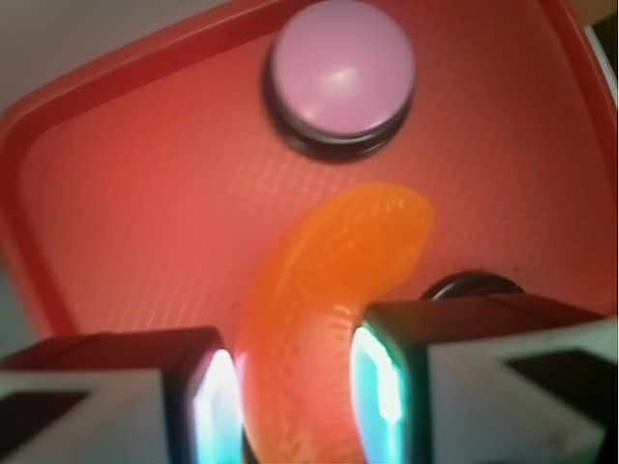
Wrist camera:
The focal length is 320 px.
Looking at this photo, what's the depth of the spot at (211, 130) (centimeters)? Roughly 18.5 centimeters from the viewpoint.
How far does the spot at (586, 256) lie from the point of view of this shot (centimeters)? 20.4 centimeters.
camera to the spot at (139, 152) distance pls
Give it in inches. Roughly 7.2 inches from the viewpoint.
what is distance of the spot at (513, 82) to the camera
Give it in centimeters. It's roughly 19.3 centimeters from the lens.
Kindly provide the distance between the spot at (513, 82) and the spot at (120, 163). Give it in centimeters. ~25.0 centimeters
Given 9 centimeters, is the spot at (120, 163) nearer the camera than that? Nope
